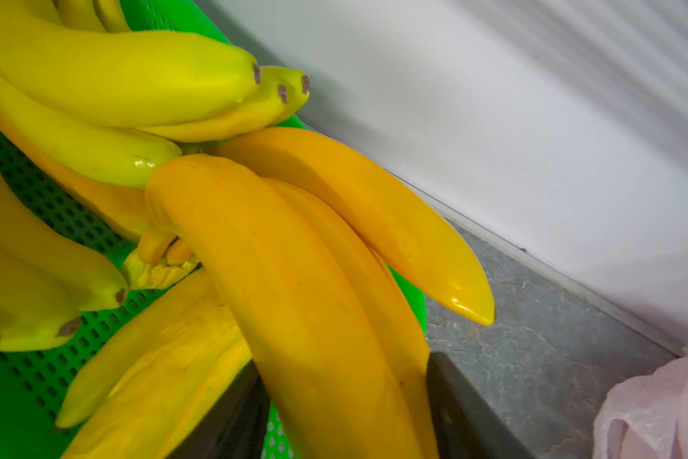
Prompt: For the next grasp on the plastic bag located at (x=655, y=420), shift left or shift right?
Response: Right

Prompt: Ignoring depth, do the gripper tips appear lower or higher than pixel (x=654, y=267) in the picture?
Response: Lower

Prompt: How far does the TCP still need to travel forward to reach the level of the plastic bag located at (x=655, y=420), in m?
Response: 0.084 m

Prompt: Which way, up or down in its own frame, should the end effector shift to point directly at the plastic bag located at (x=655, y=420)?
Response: Down

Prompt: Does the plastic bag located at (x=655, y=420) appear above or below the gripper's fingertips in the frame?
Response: Below

